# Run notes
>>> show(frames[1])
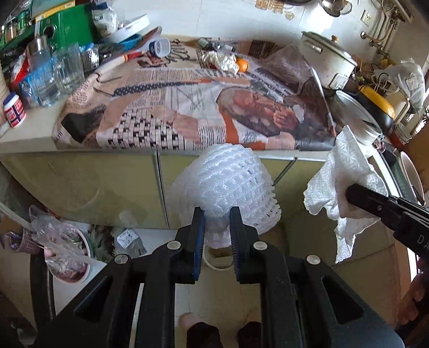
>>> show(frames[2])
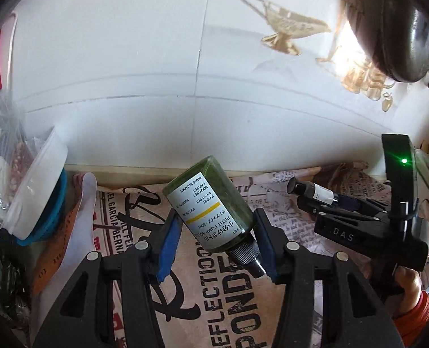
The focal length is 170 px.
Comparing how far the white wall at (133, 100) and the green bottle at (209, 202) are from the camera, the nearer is the green bottle.
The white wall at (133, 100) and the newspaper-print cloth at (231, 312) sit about 288 mm from each other.
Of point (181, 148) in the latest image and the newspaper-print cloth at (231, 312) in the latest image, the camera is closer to the newspaper-print cloth at (231, 312) in the latest image.
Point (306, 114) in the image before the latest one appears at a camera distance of 398 mm.
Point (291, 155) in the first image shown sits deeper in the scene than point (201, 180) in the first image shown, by 243 mm.
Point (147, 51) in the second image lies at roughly 142 mm from the camera.
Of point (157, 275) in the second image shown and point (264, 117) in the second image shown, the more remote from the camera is point (264, 117) in the second image shown.
